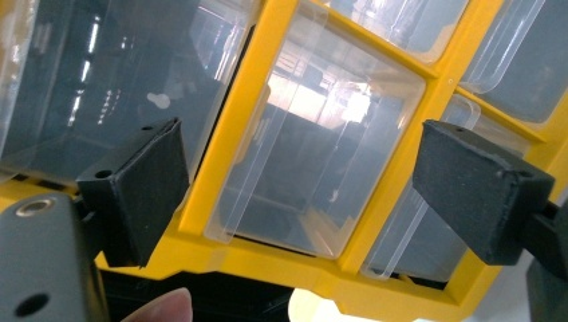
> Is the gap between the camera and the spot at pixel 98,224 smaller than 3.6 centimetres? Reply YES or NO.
NO
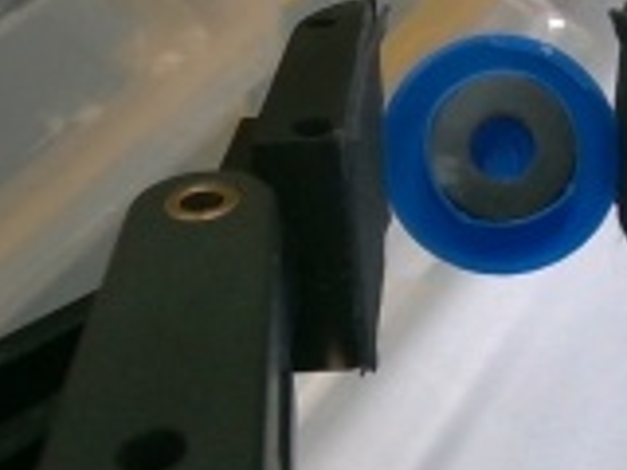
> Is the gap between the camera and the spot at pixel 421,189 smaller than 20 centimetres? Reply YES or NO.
YES
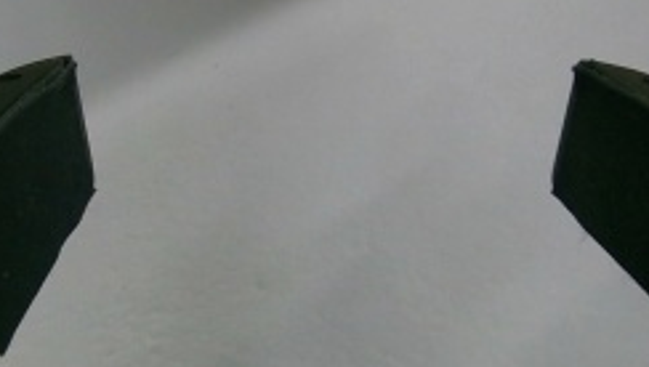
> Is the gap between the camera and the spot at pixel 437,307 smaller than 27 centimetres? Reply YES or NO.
YES
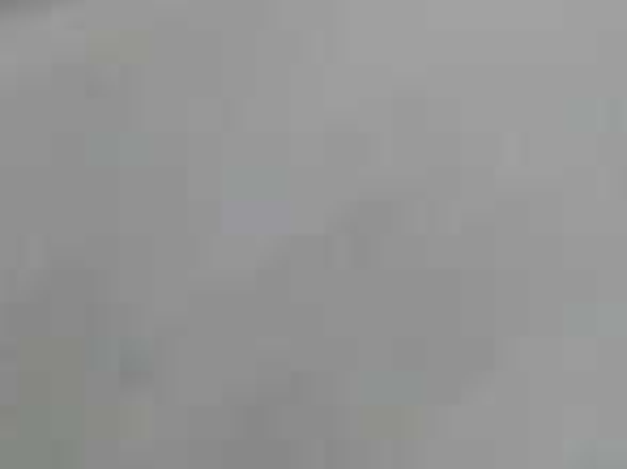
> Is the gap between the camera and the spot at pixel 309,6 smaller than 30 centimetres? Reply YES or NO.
YES
